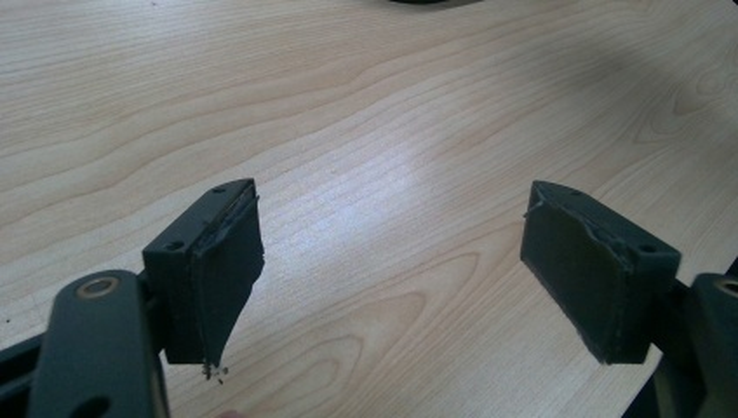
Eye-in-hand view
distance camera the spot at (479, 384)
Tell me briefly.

About 168 millimetres.

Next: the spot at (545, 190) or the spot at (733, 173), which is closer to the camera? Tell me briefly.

The spot at (545, 190) is in front.

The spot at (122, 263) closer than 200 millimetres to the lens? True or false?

true

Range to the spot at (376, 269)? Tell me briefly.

It's 177 millimetres away.

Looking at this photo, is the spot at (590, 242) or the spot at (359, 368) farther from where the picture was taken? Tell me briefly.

The spot at (359, 368), it's more distant.

